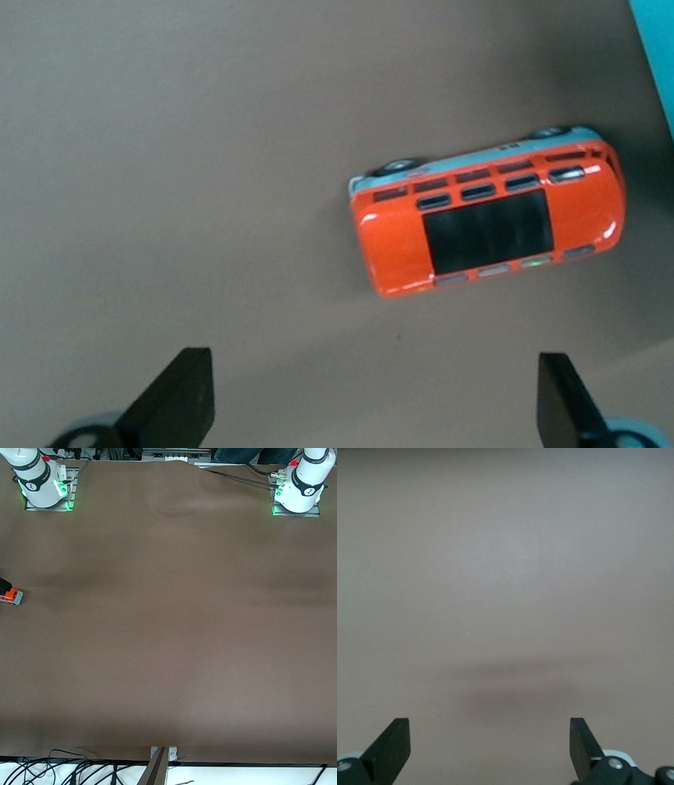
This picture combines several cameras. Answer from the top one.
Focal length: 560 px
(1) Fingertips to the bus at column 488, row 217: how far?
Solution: Distance is 82 millimetres.
